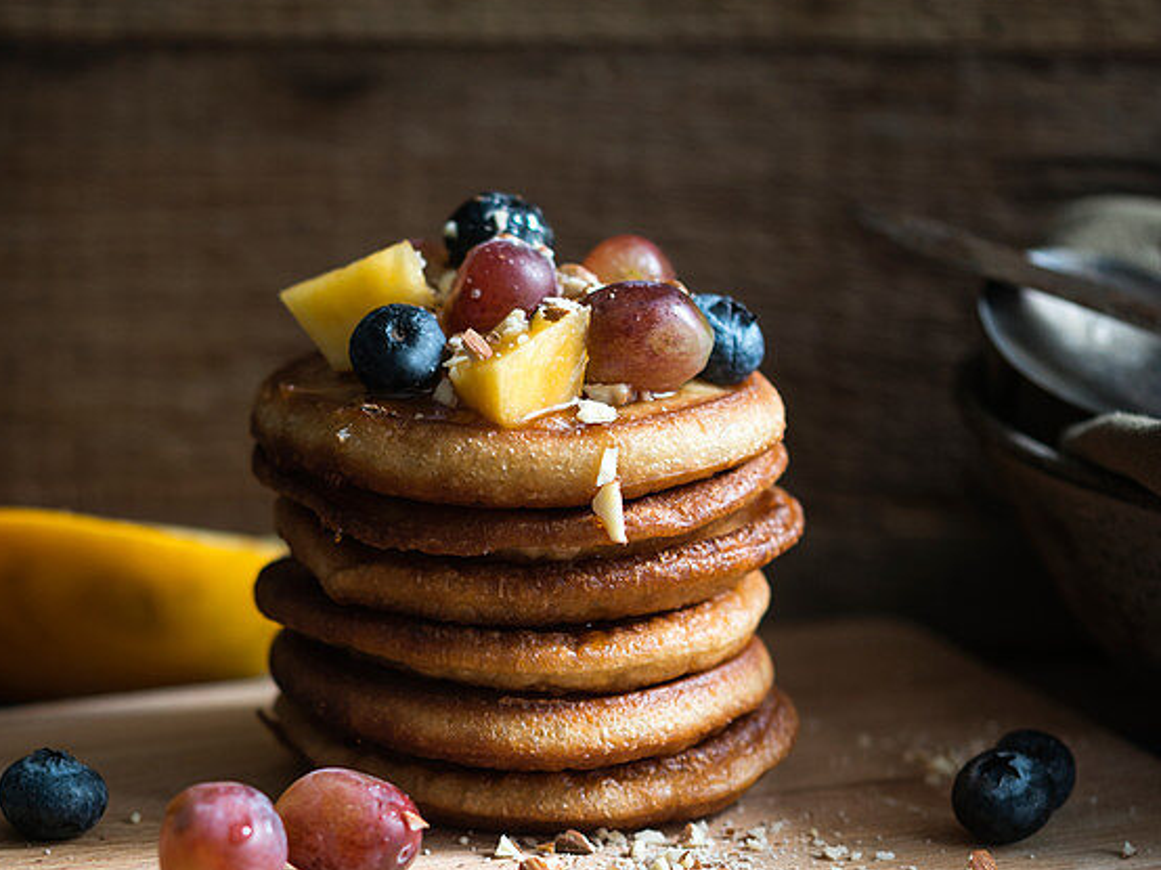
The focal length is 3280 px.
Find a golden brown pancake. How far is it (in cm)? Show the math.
Pixel: (543, 581)
Edges: (317, 581), (797, 539)
Apparent size = √((797 - 317)² + (581 - 539)²) = 482 px
Real size ≈ 7.7 cm
Distance from the camera = focal length · real size / apparent size = 3280 · 7.7 / 482 = 52.4 cm
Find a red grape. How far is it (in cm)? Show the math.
Pixel: (351, 829)
Edges: (279, 801), (418, 854)
Apparent size = √((418 - 279)² + (854 - 801)²) = 149 px
Real size ≈ 2.3 cm
Distance from the camera = focal length · real size / apparent size = 3280 · 2.3 / 149 = 50.6 cm
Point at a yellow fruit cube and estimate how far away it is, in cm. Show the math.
Pixel: (357, 296)
Edges: (302, 323), (422, 263)
Apparent size = √((422 - 302)² + (323 - 263)²) = 134 px
Real size ≈ 2.2 cm
Distance from the camera = focal length · real size / apparent size = 3280 · 2.2 / 134 = 53.9 cm
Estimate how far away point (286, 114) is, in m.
0.69
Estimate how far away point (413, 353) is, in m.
0.52
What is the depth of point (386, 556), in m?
0.53
